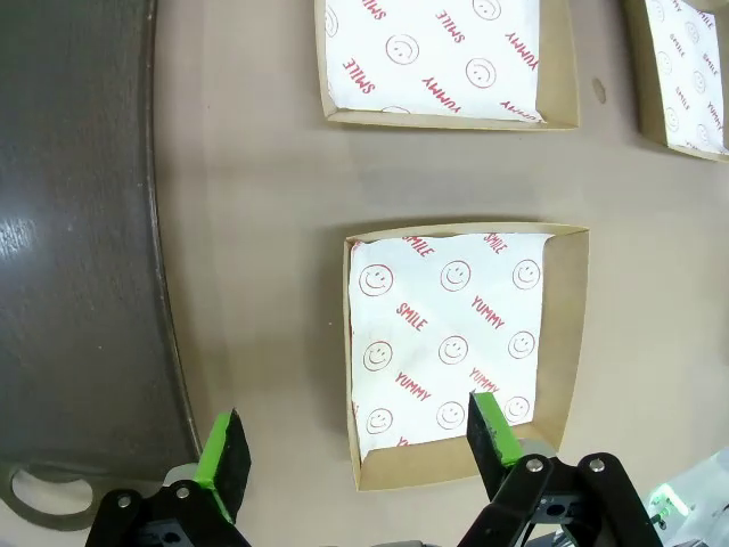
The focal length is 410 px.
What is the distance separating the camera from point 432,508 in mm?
264

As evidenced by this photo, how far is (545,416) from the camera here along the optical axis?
24.3 cm

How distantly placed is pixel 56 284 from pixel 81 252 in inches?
1.09

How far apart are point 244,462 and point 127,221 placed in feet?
0.462

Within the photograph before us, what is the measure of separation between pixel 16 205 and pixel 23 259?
3.2cm

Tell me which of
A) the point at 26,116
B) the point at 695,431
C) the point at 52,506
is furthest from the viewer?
the point at 695,431

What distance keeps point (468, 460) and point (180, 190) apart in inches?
8.94

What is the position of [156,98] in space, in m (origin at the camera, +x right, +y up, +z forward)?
(-0.107, 0.094, 0.182)

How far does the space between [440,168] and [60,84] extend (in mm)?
219

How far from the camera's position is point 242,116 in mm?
191

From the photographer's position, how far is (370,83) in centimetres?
19.3

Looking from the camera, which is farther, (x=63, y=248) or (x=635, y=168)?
(x=635, y=168)

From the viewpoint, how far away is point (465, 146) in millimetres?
210

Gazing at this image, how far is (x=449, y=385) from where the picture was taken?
0.241m

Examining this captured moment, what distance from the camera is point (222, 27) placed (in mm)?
178

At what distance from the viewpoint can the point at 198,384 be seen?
0.718ft

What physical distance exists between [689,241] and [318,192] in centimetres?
27.8

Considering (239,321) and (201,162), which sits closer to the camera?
(201,162)

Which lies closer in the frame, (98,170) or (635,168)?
(98,170)

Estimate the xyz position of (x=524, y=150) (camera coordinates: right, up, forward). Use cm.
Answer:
(9.1, 7.3, 21.5)

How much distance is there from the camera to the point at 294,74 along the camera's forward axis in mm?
190

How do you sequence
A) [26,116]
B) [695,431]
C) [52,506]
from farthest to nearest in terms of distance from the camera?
[695,431] → [52,506] → [26,116]

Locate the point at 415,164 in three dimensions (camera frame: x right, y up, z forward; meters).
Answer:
(0.027, 0.060, 0.209)
